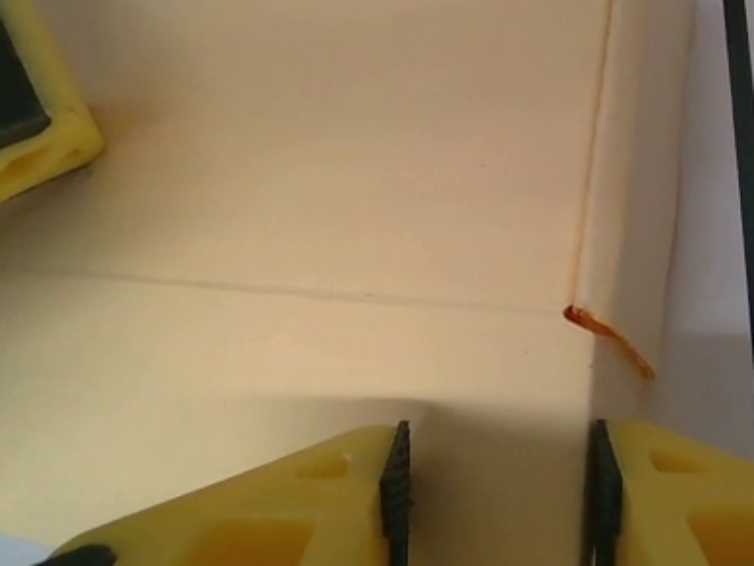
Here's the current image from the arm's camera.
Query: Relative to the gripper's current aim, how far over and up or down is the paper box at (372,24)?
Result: left 0.8 inches, up 1.6 inches
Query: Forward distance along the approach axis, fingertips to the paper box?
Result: 2.1 inches
